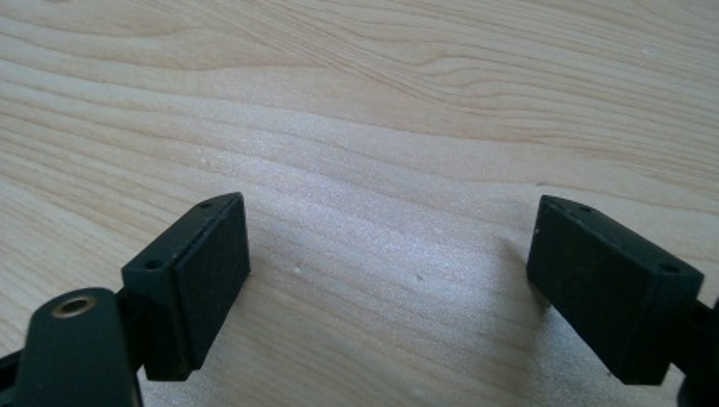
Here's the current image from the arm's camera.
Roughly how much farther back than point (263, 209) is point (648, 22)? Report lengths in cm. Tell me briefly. 4.1 cm farther.
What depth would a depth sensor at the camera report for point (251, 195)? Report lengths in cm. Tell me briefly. It's roughly 12.2 cm from the lens.
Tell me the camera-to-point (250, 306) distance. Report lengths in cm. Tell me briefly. Point (250, 306) sits about 10.7 cm away.
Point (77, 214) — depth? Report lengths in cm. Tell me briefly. Roughly 11.8 cm from the viewpoint.
